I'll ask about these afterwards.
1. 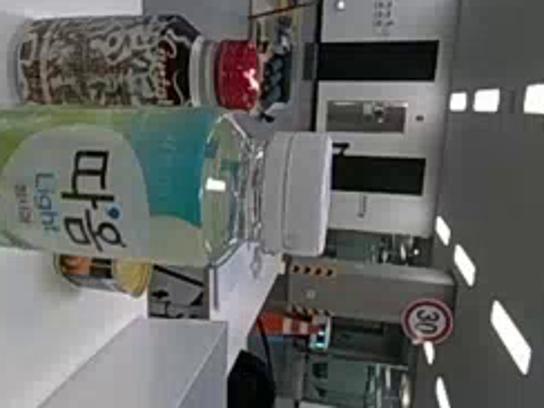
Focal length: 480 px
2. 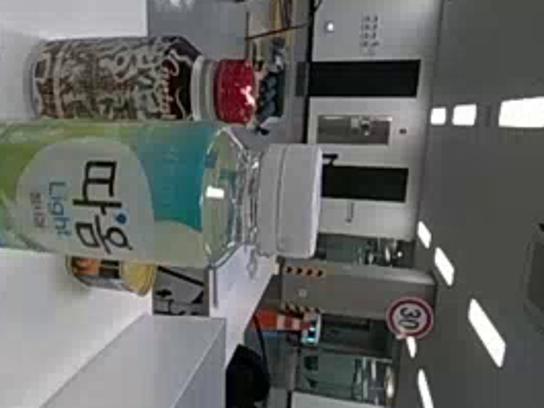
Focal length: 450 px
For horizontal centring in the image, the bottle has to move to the right.
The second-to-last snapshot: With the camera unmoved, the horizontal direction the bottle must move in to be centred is right.
